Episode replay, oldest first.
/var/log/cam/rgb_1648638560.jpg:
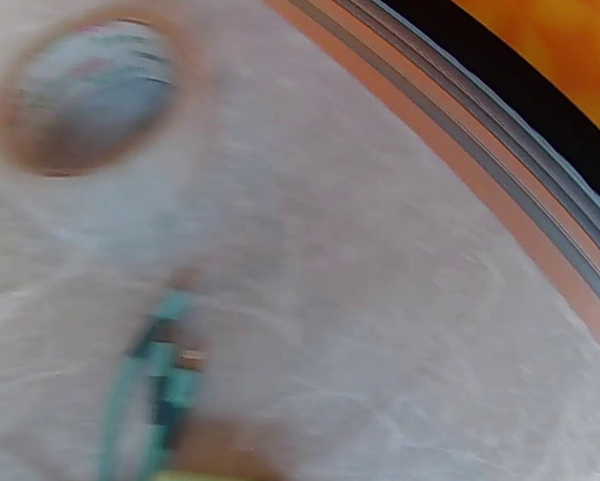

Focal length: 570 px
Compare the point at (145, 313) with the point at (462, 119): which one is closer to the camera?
The point at (145, 313).
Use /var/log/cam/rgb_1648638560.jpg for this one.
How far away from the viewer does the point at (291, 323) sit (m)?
0.214 m.
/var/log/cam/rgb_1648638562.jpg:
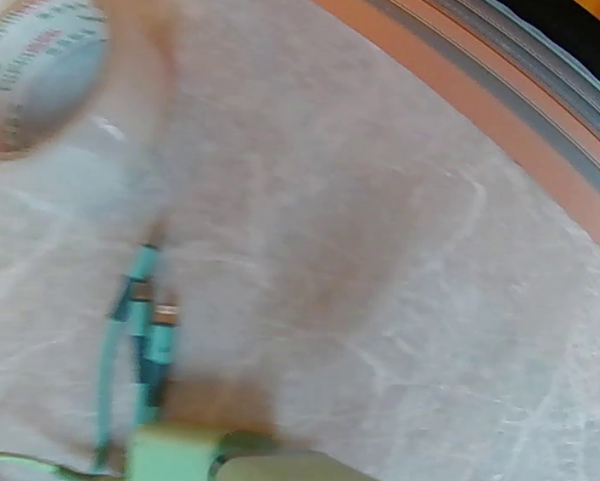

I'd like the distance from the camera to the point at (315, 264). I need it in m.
0.204 m.
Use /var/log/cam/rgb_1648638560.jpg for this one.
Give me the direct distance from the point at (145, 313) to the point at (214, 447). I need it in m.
0.059 m.
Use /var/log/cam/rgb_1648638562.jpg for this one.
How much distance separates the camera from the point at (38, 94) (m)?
0.243 m.
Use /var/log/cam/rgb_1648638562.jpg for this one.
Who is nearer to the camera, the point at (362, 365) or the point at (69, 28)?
The point at (362, 365).
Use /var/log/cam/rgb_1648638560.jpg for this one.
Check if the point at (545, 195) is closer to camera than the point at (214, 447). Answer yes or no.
No.
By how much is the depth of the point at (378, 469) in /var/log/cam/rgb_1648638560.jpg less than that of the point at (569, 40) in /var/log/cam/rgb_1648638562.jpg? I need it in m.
0.042 m.
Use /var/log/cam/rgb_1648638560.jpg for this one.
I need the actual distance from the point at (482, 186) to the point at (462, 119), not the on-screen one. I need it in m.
0.043 m.
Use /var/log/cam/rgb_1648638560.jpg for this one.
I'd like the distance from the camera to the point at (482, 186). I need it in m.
0.235 m.
